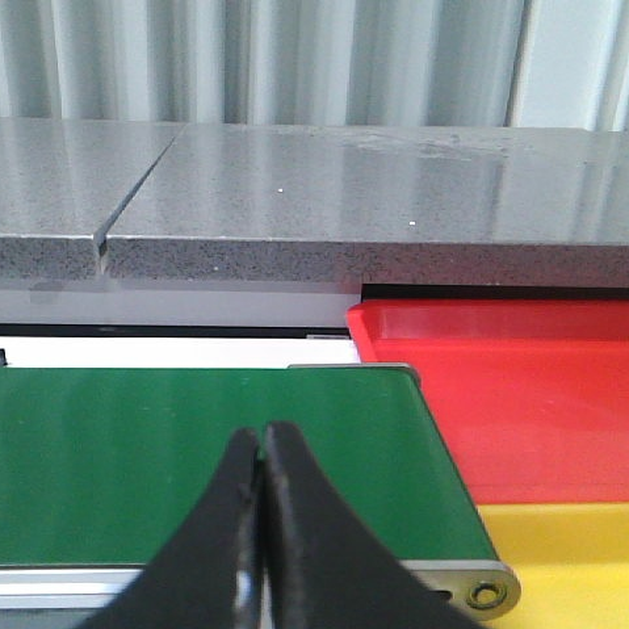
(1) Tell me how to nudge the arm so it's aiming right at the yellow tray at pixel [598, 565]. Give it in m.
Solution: The alignment correction needed for the yellow tray at pixel [598, 565] in the end effector's frame is 0.168 m to the right and 0.166 m down.
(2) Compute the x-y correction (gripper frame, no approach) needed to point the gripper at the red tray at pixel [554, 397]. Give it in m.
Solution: To center the red tray at pixel [554, 397] on the tool axis, the gripper moves 0.217 m to the right and 0.163 m down.
